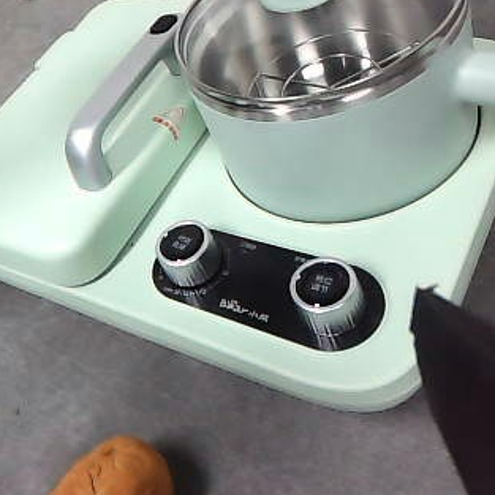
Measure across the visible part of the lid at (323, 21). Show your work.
True size ~ 15.7 cm
Edge pixels: (181, 26), (464, 17)
Size in pixels = sqrt((464 - 181)**2 + (26 - 17)**2) = 283 px
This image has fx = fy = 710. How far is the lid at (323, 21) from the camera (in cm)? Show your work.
Distance from the camera = focal length * true size / size in pixels = 710 * 15.7 / 283 = 39.4 cm
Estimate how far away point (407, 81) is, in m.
0.335
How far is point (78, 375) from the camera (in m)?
0.453
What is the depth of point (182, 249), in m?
0.396
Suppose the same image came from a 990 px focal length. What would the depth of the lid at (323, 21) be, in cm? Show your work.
Distance from the camera = focal length * true size / size in pixels = 990 * 15.7 / 283 = 54.9 cm
